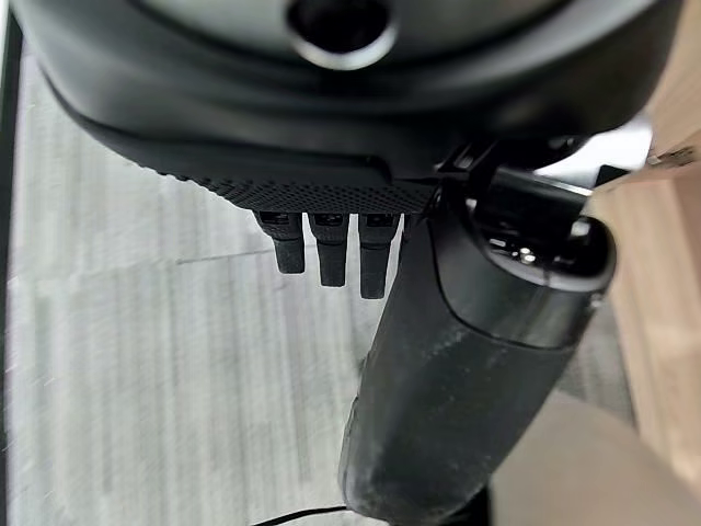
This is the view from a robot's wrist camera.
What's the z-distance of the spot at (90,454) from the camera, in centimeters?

Around 60.7 cm.

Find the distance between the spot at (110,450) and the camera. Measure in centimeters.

The depth is 60.7 cm.

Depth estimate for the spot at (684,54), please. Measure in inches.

13.1 in, roughly.

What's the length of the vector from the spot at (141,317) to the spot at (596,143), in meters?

It comes to 0.769 m.

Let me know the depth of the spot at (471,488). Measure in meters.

Maybe 0.081 m.

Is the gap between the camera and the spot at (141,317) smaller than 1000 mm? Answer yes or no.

Yes.

